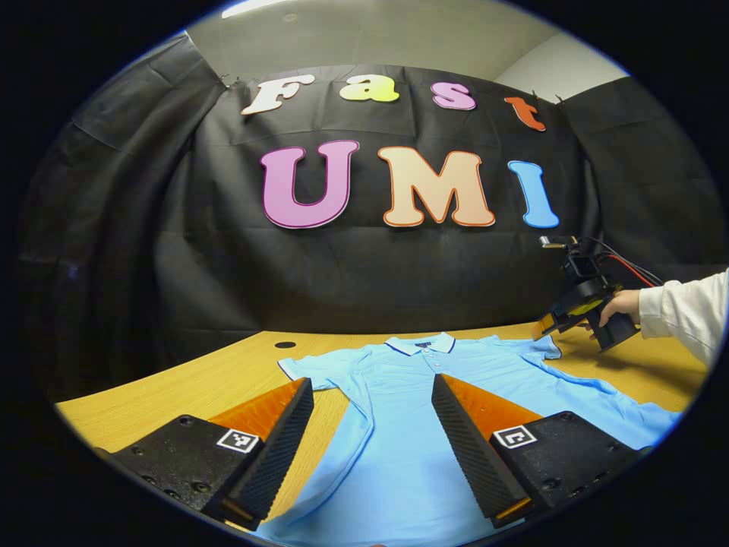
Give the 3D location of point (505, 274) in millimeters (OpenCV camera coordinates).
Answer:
(423, 2, 644)

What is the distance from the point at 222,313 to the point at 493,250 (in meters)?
0.871

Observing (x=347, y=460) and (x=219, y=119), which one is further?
(x=219, y=119)

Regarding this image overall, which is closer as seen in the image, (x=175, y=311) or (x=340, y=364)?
(x=340, y=364)

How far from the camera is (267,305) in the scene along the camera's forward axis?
696 mm

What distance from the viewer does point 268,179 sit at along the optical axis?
2.244ft

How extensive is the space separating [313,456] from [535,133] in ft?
4.193

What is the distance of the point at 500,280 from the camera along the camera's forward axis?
647 mm

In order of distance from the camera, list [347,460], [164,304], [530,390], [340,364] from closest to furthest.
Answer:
[347,460]
[530,390]
[340,364]
[164,304]

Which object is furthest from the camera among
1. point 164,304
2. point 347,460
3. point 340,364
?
point 164,304

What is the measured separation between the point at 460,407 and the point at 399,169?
723 mm

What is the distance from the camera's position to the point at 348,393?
0.967 feet

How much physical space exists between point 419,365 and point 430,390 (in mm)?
107

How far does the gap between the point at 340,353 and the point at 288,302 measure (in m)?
0.281

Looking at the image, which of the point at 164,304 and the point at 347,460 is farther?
the point at 164,304

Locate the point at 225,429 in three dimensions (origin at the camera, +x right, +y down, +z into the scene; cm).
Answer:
(-5.3, 6.6, 6.1)

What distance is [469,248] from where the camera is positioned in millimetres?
650

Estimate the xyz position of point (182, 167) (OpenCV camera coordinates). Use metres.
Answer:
(-0.756, -0.504, 0.701)

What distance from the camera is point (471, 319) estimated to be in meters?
0.662

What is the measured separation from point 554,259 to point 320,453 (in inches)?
33.30

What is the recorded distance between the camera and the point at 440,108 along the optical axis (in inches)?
27.50

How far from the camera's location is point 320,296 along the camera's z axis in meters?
0.682

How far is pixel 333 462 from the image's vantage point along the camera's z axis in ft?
0.500
